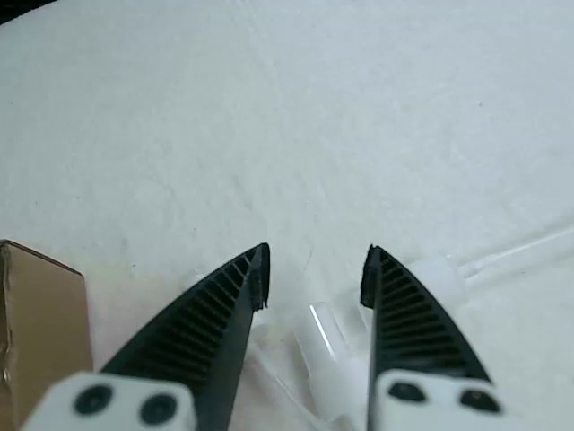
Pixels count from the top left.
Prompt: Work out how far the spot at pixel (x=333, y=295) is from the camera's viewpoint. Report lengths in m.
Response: Depth: 0.192 meters.

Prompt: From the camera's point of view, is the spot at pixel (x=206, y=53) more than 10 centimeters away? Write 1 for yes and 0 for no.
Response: 1

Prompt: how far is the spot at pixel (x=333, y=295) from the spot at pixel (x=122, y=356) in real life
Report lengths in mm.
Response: Around 121 millimeters, point to point.

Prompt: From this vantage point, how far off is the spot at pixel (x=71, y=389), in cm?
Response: Roughly 7.3 centimeters.

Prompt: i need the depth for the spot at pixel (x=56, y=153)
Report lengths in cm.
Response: Estimated at 26.1 centimeters.

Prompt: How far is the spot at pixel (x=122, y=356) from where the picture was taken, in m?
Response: Looks like 0.086 meters.

